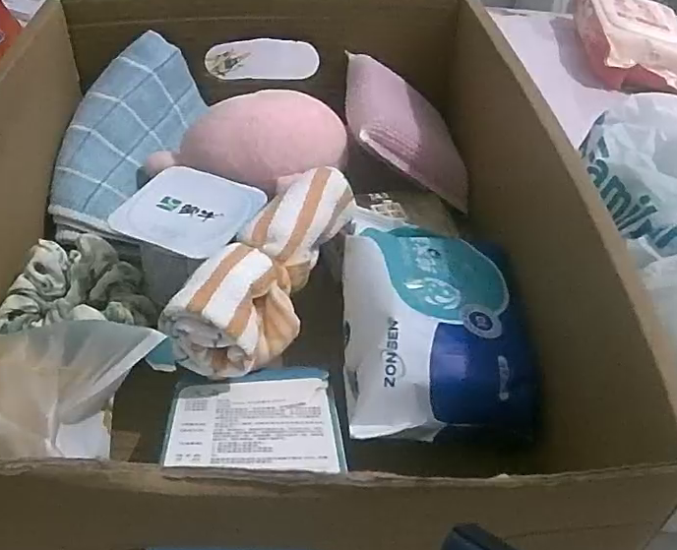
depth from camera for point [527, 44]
Approx. 72.0 centimetres.
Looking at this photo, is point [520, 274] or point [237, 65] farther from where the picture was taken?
Point [237, 65].
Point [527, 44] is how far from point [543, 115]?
Approx. 42.6 centimetres.
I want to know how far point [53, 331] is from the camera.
Approx. 28.2 centimetres.
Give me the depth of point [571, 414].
Approx. 27.4 centimetres.
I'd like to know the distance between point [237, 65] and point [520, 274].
Approx. 25.0 centimetres.
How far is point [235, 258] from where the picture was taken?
Approx. 30.2 centimetres.
